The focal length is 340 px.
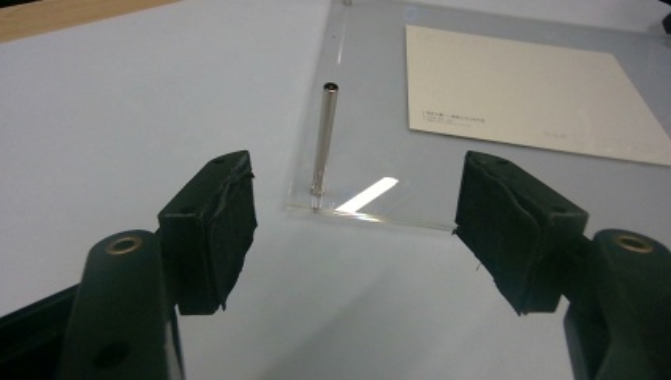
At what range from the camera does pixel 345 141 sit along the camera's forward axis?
0.695 ft

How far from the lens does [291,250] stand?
165 millimetres

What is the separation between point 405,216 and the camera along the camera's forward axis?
0.18 m

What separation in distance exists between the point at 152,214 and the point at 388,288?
0.12m

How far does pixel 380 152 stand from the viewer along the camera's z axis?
0.21m

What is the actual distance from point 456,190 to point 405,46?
5.94 inches

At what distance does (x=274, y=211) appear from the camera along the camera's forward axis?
0.18 m

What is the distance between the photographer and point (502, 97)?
25.2 cm

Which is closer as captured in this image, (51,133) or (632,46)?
(51,133)

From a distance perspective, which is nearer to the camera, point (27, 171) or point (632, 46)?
point (27, 171)

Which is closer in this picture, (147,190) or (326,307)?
(326,307)

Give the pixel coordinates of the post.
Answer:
(323, 135)

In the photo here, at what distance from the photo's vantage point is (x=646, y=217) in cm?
19.4

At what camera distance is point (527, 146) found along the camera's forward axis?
0.731ft

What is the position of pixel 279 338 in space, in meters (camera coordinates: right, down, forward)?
(-0.023, 0.061, 0.141)

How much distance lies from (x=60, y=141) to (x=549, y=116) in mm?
315

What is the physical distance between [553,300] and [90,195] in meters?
0.20

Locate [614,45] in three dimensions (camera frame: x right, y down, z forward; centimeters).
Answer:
(26.4, -13.5, 31.9)
